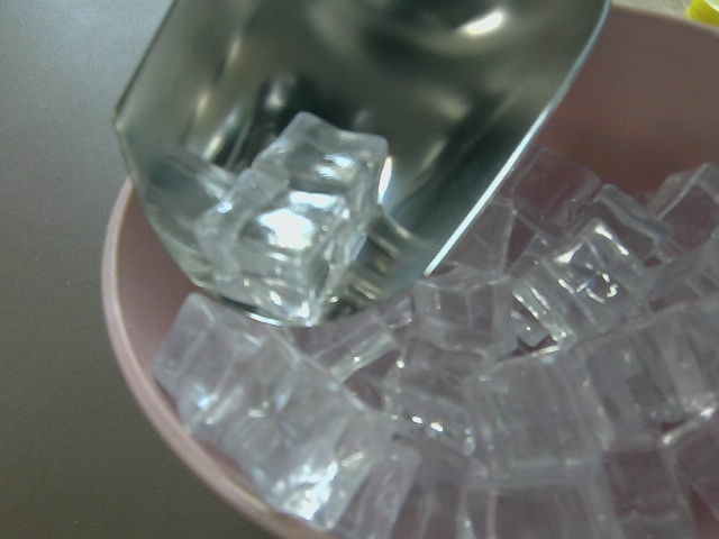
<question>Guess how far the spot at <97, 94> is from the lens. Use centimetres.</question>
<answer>It's 29.4 centimetres away.</answer>
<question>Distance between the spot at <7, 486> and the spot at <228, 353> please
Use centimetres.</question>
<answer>That's roughly 10.7 centimetres.</answer>
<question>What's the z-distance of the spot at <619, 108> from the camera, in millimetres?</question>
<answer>203 millimetres or so.</answer>
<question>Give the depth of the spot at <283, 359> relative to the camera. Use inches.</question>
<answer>Estimated at 5.3 inches.</answer>
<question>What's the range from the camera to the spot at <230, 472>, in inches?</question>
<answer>The camera is 4.2 inches from the spot at <230, 472>.</answer>
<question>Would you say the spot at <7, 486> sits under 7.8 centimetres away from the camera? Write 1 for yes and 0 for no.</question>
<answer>0</answer>
